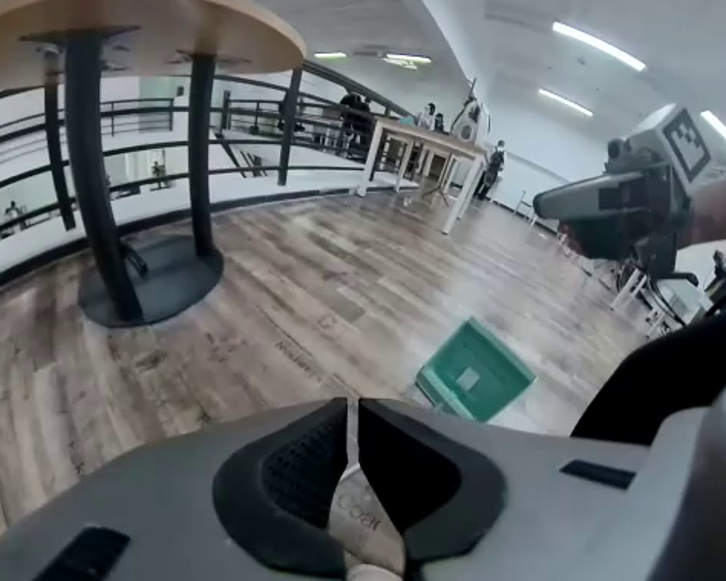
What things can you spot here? I can see a green bin, a round-based table, pale tables, black railings, ceiling lights, a few people in the background and gripper jaws holding something.
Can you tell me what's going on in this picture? A gripper holds a metal-looking item by its jaws above a wood-look floor in a bright indoor space, with tables, railings and another device nearby.
Estimate the distance from the camera to pixel (406,365). Answer in a sentence. It's about 0.707 m away.
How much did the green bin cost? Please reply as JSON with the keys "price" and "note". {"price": null, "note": "The photo doesn't show what the green bin cost, so I can't tell."}
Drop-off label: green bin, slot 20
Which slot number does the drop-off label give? The label gives slot 20.
